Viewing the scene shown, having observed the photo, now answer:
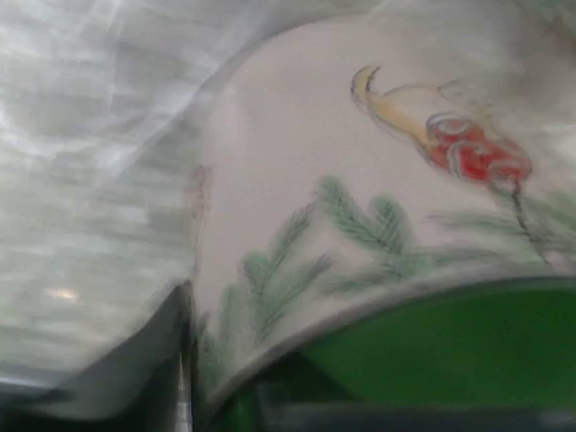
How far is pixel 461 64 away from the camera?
18.3 cm

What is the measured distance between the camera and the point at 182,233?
20.5 cm

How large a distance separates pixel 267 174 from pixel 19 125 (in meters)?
0.092

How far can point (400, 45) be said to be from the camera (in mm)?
161

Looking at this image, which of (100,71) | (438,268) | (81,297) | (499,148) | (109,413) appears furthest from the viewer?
(81,297)

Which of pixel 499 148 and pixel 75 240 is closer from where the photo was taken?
pixel 499 148

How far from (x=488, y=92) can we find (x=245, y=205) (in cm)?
11.2

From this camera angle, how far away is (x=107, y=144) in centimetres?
17.4

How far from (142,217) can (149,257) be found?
0.021 m

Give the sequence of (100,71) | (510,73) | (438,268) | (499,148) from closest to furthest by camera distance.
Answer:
(438,268)
(499,148)
(100,71)
(510,73)

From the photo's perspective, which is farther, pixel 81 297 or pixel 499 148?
pixel 81 297

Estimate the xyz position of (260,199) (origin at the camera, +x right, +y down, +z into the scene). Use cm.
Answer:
(-0.6, -0.4, 12.1)

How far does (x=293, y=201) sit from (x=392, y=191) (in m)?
0.021

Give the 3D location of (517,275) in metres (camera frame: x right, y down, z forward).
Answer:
(0.038, 0.010, 0.091)

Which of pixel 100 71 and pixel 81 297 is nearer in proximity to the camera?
pixel 100 71

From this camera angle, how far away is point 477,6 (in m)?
0.172

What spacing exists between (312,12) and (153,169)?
0.242 ft

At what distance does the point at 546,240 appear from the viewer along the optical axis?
98 mm

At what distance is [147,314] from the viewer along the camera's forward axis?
0.753 feet

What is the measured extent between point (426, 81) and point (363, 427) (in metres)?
0.122

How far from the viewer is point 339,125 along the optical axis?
12.6cm

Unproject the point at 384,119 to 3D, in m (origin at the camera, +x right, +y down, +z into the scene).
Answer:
(0.022, -0.022, 0.124)

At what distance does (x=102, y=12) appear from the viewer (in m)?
0.148
